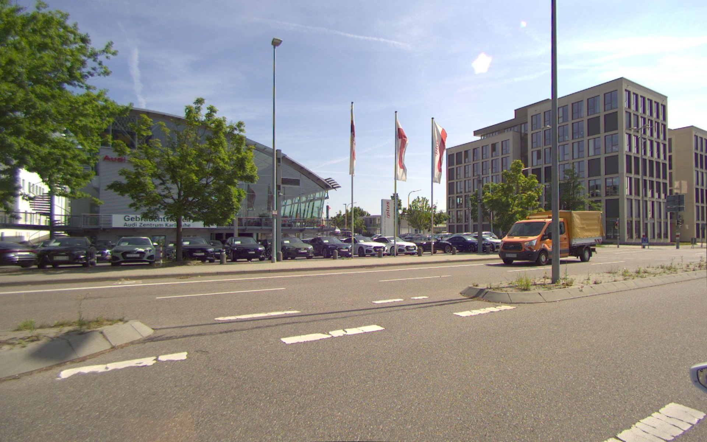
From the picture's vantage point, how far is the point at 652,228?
215 feet

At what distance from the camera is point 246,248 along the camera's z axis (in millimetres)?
19668

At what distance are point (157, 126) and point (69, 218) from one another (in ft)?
77.2

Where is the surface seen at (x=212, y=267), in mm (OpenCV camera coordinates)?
(-5636, 1641, 14239)

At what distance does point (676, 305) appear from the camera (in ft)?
22.3

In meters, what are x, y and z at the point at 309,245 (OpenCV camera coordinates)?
(-2.79, 1.27, 21.54)

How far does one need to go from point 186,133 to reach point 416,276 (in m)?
11.2

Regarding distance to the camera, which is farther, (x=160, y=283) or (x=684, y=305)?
(x=160, y=283)

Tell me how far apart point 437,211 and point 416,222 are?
229 inches

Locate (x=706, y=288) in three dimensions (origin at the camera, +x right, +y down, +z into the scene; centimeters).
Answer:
(855, 152, 886)

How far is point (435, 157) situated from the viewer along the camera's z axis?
963 inches

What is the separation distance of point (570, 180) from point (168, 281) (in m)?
61.0

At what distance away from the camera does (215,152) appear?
615 inches

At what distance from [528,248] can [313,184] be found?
28.3 meters

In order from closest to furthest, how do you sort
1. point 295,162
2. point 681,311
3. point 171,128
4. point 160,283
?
1. point 681,311
2. point 160,283
3. point 171,128
4. point 295,162

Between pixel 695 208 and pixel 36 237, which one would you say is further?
pixel 695 208

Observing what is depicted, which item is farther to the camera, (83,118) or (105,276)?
(83,118)

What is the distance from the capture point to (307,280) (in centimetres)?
1048

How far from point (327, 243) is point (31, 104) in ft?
48.1

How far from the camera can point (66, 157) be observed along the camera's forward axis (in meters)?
12.3

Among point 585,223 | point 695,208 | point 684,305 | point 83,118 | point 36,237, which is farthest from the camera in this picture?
point 695,208

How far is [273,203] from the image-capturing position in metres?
17.2

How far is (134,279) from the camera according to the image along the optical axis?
453 inches
